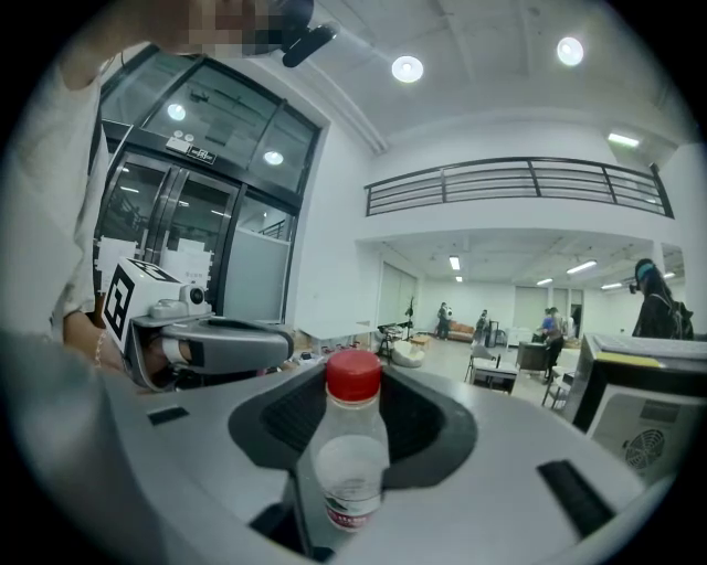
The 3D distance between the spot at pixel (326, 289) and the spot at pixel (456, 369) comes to 3.62m.
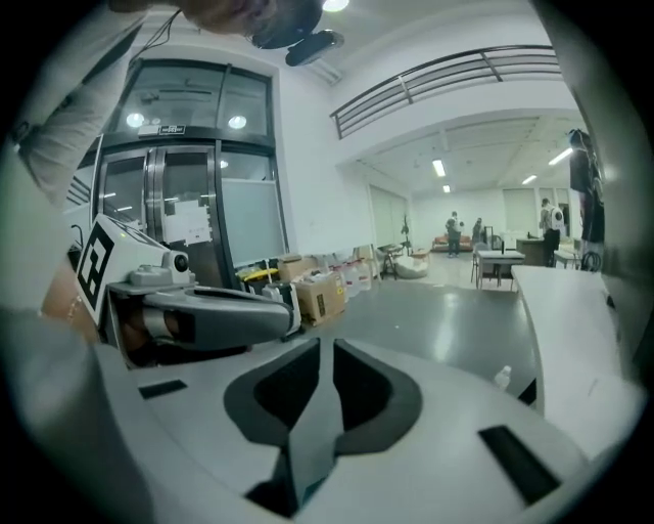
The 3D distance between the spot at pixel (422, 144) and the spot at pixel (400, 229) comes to 3.45m.
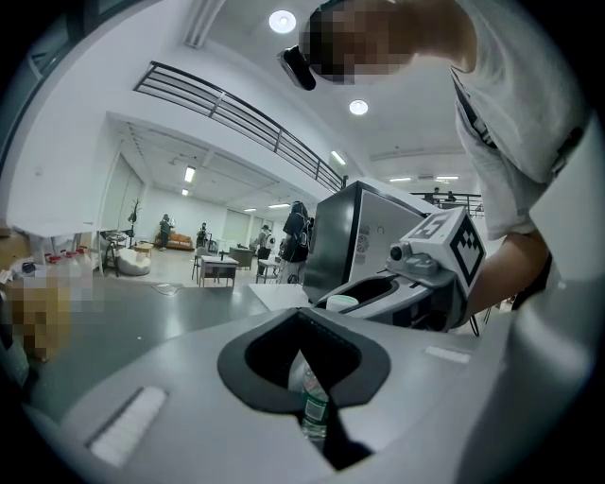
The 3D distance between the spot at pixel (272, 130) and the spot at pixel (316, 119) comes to 2.02m.
